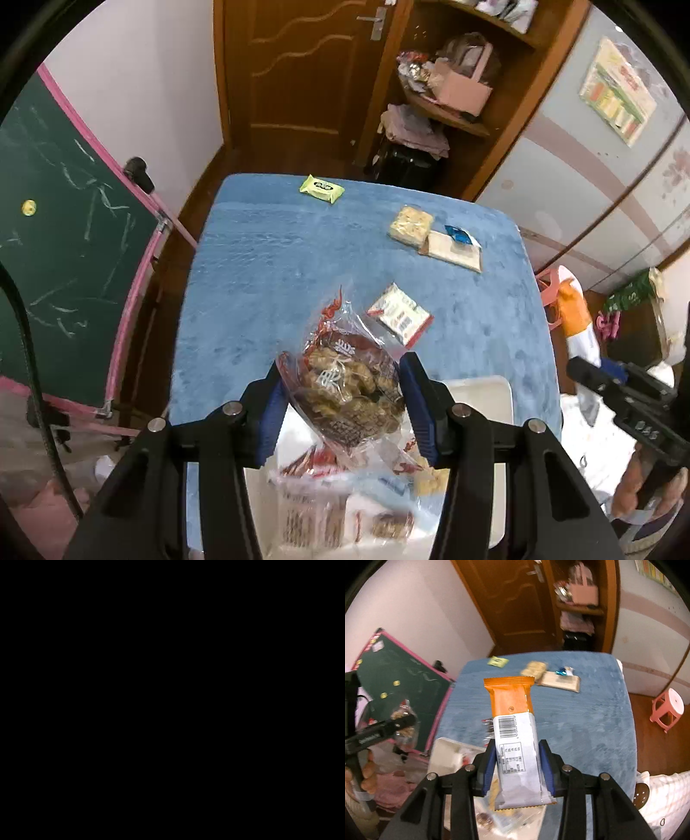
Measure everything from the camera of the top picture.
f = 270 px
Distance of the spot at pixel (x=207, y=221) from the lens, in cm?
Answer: Its depth is about 41.2 cm.
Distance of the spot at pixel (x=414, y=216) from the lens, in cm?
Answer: Its depth is about 44.3 cm.
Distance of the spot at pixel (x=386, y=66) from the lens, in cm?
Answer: Its depth is about 93.5 cm.
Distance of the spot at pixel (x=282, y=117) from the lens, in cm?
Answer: Its depth is about 126.1 cm.
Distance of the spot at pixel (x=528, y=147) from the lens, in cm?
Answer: Its depth is about 65.3 cm.
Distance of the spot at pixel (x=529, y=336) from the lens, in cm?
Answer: Its depth is about 41.6 cm.
